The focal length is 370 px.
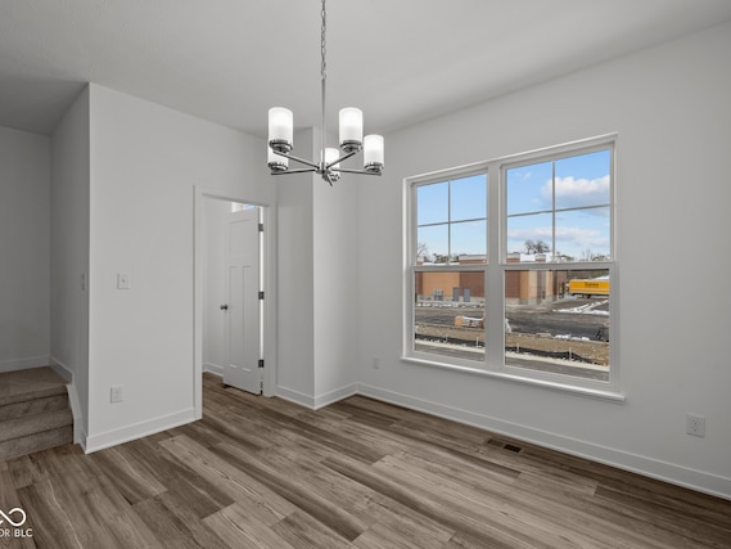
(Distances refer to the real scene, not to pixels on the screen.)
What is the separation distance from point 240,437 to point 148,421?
0.80 meters

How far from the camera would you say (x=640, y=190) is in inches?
96.1

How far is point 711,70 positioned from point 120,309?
4.39m

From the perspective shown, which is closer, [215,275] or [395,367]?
[395,367]

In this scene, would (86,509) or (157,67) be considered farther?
(157,67)

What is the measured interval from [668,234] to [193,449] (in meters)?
3.67

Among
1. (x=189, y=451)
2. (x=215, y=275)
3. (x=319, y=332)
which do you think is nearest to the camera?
(x=189, y=451)

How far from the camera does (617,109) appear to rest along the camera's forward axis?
2540mm

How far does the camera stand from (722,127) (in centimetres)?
216

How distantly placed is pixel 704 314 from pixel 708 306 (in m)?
0.05

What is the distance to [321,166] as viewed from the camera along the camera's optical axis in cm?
202

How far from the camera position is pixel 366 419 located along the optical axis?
3.44 meters

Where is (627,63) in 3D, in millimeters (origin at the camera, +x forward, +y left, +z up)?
(2492, -1784, 1431)

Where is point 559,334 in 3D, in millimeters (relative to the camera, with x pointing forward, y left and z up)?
(2896, -1527, -476)

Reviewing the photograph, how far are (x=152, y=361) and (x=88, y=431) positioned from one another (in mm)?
625

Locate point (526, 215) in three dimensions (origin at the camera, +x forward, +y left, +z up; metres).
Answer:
(3.07, -1.34, 0.49)

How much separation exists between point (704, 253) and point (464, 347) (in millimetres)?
1859

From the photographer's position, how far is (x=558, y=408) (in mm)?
2790

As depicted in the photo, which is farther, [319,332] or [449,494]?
[319,332]

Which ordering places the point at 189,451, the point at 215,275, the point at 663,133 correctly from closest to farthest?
the point at 663,133
the point at 189,451
the point at 215,275

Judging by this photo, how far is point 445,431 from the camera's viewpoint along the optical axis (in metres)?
3.17

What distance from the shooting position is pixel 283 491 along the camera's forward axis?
7.60ft

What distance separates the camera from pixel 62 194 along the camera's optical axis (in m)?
3.68
